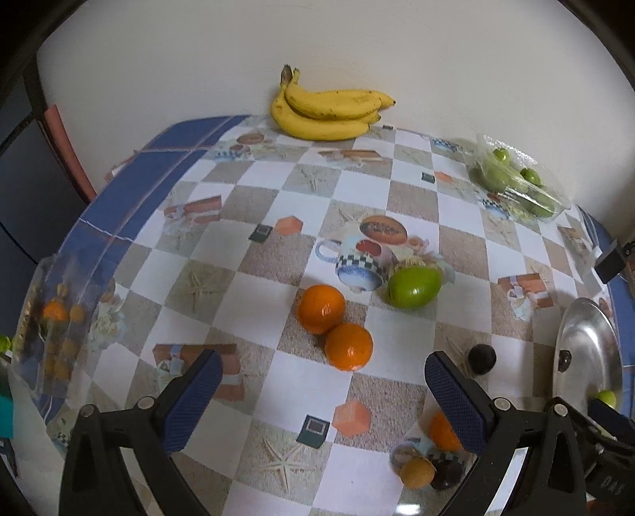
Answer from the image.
What's the depth of pixel (435, 129) in this frame? Round it.
=> 37 centimeters
What's the spatial distance between pixel (382, 349) and pixel (206, 461)? Round it.
=> 18 centimeters
What is the Euclidean distance between pixel (474, 103) and pixel (419, 436)? Round it.
=> 51 centimeters
In the actual world, pixel (435, 129) is how far from pixel (202, 318)? Round it.
=> 49 centimeters
At what distance from the camera does pixel (474, 103) appear? Round it.
=> 29 centimeters
